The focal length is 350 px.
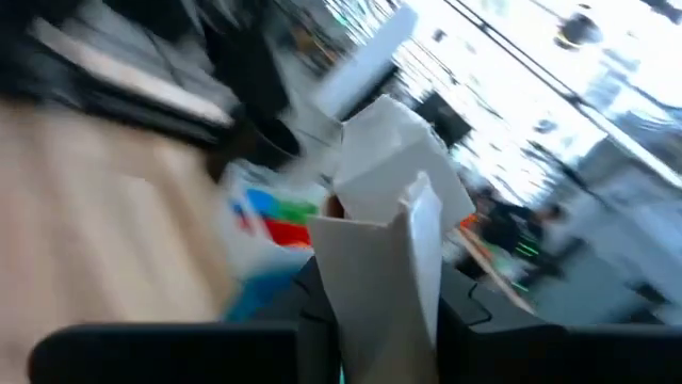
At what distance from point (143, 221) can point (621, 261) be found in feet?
14.581

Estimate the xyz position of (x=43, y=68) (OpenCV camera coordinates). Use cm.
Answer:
(-32.9, -13.7, 37.9)

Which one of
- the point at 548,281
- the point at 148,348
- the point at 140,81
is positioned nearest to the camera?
the point at 148,348

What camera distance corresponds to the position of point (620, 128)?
3.481 metres

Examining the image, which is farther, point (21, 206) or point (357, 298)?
point (21, 206)

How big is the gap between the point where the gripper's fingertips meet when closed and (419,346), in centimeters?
4.3

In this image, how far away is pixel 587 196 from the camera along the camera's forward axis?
3.643 meters

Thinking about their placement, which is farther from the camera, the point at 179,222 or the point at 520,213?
the point at 520,213

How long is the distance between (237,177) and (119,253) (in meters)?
0.159

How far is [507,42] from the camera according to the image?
3940mm

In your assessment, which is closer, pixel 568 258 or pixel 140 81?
pixel 140 81

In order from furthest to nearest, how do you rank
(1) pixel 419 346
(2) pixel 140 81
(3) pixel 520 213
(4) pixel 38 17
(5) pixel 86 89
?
(3) pixel 520 213
(2) pixel 140 81
(5) pixel 86 89
(4) pixel 38 17
(1) pixel 419 346

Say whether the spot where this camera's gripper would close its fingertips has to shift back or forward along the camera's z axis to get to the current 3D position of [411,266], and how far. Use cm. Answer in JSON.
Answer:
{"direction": "back", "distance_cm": 4.4}

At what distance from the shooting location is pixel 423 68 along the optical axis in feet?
14.441

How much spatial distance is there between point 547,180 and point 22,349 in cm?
435.0

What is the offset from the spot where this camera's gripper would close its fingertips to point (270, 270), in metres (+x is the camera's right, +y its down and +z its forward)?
(-0.091, 0.069, 0.282)

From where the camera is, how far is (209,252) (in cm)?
42.8

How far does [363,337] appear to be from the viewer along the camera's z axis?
0.072m

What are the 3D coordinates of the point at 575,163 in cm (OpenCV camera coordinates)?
(252.1, -31.8, 369.2)

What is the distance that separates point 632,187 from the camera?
3492 millimetres

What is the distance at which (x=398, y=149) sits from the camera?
3.90 inches

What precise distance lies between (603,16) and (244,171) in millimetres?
4464

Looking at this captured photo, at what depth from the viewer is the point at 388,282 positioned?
0.220 feet

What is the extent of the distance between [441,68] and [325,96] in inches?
81.76

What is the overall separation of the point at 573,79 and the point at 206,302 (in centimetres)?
439.3

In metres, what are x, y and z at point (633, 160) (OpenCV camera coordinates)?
(2.964, -0.332, 3.479)

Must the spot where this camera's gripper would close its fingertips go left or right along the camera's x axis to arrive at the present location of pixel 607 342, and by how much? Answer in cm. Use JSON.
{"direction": "right", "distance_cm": 1.6}
